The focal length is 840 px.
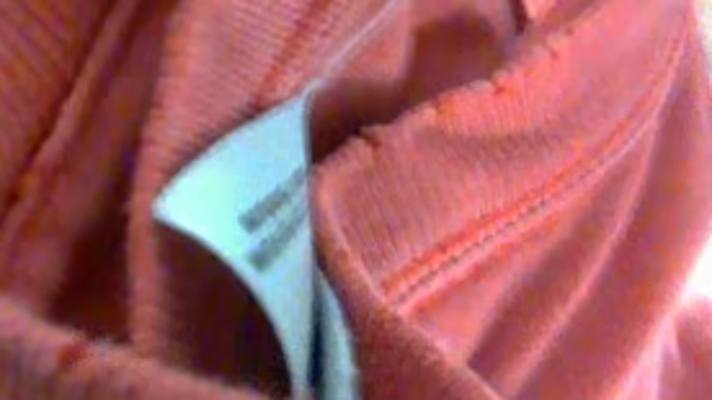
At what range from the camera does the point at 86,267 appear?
83 millimetres

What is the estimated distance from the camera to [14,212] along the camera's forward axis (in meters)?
0.079

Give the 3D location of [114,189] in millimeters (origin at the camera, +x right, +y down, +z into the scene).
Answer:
(-25, -1, 85)

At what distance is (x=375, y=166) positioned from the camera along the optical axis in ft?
0.268

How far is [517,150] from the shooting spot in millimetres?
92

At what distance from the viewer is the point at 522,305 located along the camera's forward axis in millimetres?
98

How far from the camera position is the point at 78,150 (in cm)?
8.4

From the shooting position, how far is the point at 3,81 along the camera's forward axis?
3.10 inches

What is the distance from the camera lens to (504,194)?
0.092m

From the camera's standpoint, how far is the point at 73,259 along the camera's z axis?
8.2 centimetres
